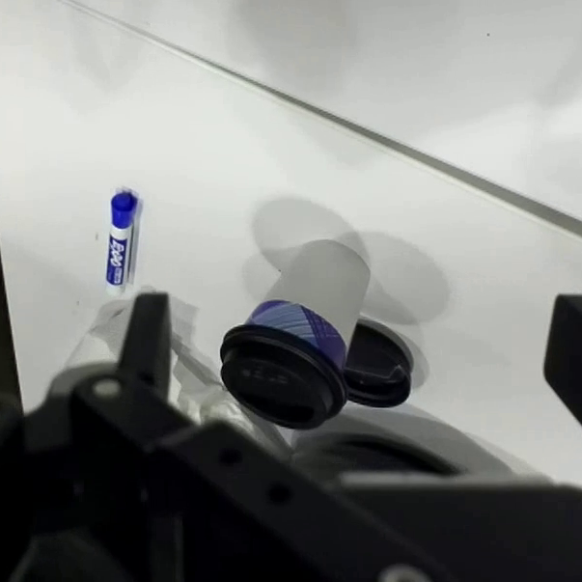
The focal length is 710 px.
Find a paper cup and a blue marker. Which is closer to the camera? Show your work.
Paper cup: pixel (328, 277), depth ≈ 43.8 cm
Blue marker: pixel (119, 240), depth ≈ 54.6 cm
Comparison: 43.8 < 54.6
Closer to the camera: paper cup
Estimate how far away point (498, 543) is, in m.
0.085
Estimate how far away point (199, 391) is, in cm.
66.2
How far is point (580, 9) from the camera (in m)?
0.296
